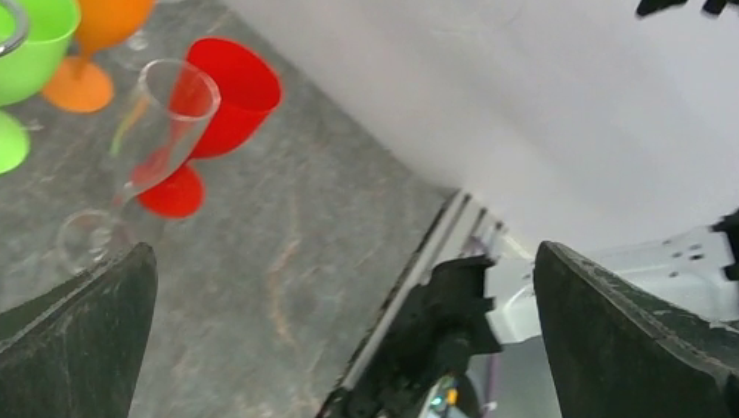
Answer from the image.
Distance, the spot at (x=84, y=18) to the spot at (x=520, y=2)? In centimetres, please.

about 47.0 cm

Which object has the greater depth, the spot at (x=516, y=229) or the spot at (x=319, y=355)?

the spot at (x=516, y=229)

Has the spot at (x=563, y=64) got more than 30 cm of space between it and the camera?

yes

How far away does the spot at (x=407, y=362) sit from the point where this was shot? In centimetres, please.

about 64.3 cm

How far does the camera sit from the spot at (x=84, y=18)? In centimetres, please.

about 53.5 cm

What's the distance from my viewpoint to the spot at (x=247, y=408)? In centimetres, please.

about 55.2 cm

The spot at (x=247, y=408) to the spot at (x=563, y=64), how far? In centimetres, please.

about 51.7 cm

How far do you reckon the spot at (x=516, y=229) is from the spot at (x=319, y=355)? In centimetres, please.

about 39.2 cm

